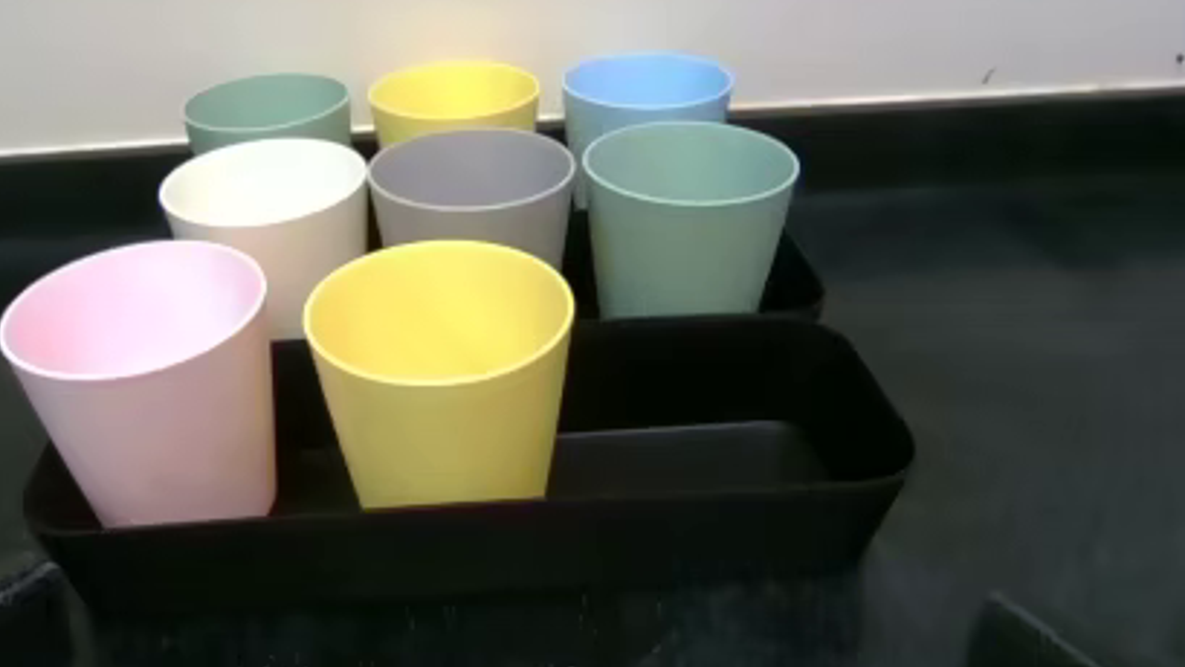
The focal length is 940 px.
To check whether a tray fits between them, you run a ruler from the pale pink cup located at (134, 329) toward the mint-green cup located at (696, 178). Which way in the picture does it point, left or right?
=> right
To help someone find the pale pink cup located at (134, 329), should I tell them to look left of the yellow cup located at (438, 314) in the image?
=> yes
To drag a selection box from the center of the mint-green cup located at (696, 178) to the center of the pale pink cup located at (134, 329) in top-origin pixel coordinates, would the y displacement be positive or negative?
=> positive
From the viewpoint of someone looking back toward the camera, is the yellow cup located at (438, 314) right of the mint-green cup located at (696, 178)?
=> yes
